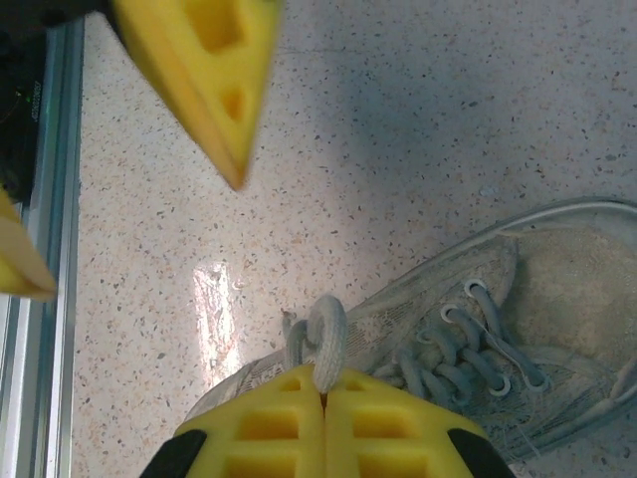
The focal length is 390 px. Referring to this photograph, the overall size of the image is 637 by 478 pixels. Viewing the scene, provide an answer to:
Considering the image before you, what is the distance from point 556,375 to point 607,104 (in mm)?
180

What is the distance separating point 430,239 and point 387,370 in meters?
0.106

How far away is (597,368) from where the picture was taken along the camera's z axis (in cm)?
15.0

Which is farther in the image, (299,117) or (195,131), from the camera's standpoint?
(299,117)

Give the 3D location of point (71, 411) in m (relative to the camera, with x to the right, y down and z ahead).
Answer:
(-0.156, 0.106, 0.242)

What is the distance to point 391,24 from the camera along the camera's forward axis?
294 millimetres

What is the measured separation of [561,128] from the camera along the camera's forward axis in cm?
23.6

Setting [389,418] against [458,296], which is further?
[458,296]

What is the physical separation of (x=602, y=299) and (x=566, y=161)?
0.329ft

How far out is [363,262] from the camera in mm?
234

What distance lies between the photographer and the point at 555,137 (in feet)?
0.770

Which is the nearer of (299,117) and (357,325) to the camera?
(357,325)

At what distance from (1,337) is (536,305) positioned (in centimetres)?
33.8

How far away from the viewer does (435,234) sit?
0.756ft

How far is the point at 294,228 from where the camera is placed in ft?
0.827

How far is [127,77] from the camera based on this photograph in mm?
340

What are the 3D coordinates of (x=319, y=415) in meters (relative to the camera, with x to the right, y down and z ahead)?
(0.000, 0.030, 0.067)

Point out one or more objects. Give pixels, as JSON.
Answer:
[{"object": "laces", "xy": [468, 344]}]
